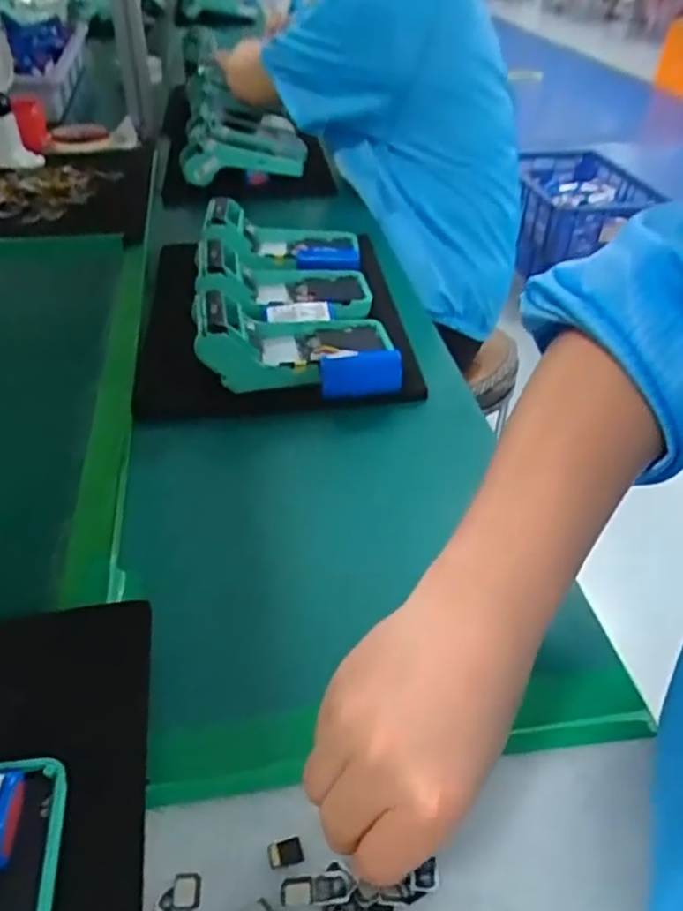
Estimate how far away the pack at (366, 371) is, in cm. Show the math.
Opposite edges: (319, 375), (403, 373)
Actual span ≈ 7.1 cm
Apparent span = √((403 - 319)² + (375 - 373)²) = 84 px
Focal length ≈ 670 px
Depth = focal length · actual span / apparent span = 670 · 7.1 / 84 = 56.6 cm
